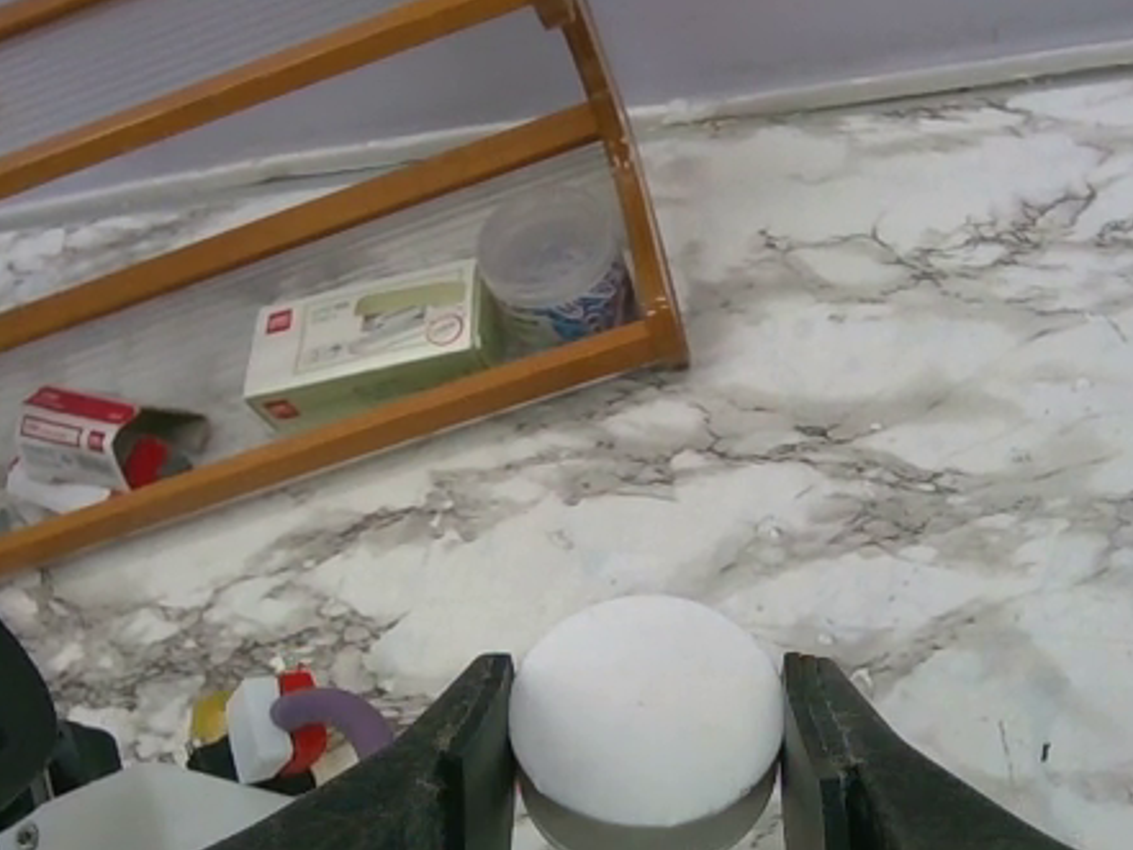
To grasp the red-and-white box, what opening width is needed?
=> 0.038 m
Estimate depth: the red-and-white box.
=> 0.453 m
